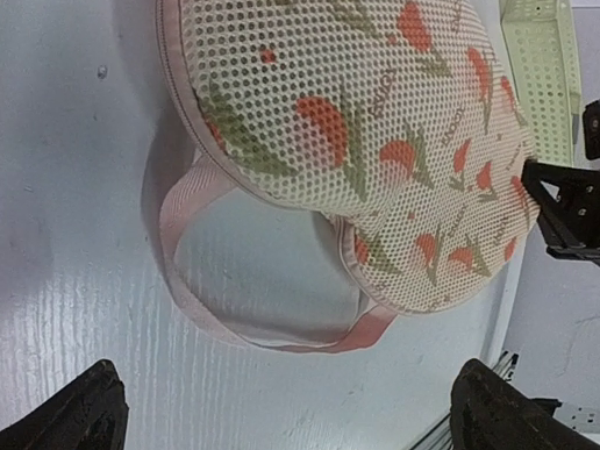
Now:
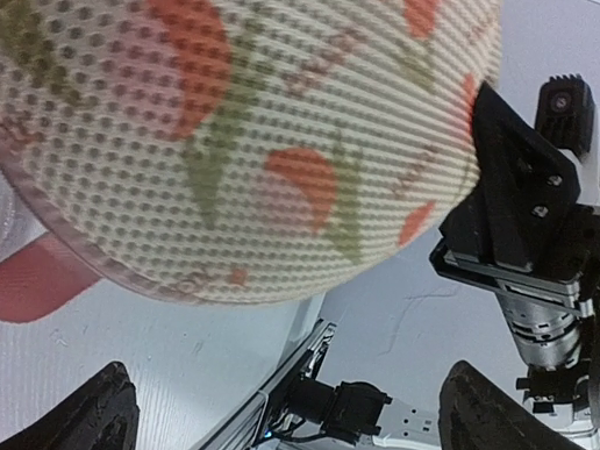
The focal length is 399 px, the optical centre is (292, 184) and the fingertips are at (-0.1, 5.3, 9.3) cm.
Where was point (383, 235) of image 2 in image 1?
[497, 260]
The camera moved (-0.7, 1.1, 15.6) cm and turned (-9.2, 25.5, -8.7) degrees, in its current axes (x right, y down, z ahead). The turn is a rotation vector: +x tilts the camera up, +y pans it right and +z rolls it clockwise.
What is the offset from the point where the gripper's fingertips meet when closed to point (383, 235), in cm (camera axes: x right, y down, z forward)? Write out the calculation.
Match in image 1: (497, 260)
Lens distortion: too large to triangulate
Depth ≈ 12.1 cm
Right of the camera = (x - centre x) * depth / focal length = (383 - 292) * 12.1 / 399 = 2.8 cm
Down from the camera = (y - centre y) * depth / focal length = (235 - 184) * 12.1 / 399 = 1.5 cm
From the fingertips = (right, down, depth) - fingertips = (2.8, 1.5, 12.1) - (-0.1, 5.3, 9.3) = (2.9, -3.8, 2.8) cm
Between the fingers? no
